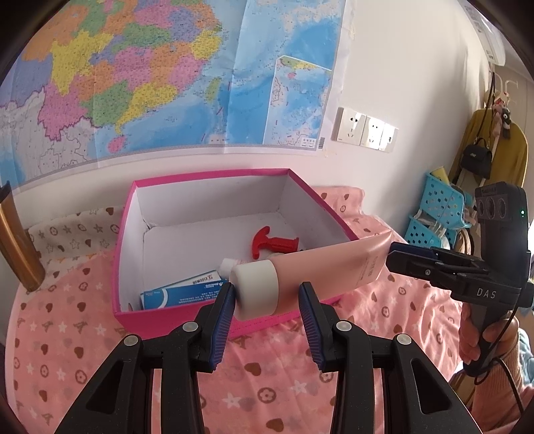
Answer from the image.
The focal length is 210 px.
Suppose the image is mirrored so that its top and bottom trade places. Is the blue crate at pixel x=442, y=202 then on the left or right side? right
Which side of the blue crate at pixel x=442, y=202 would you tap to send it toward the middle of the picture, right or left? right
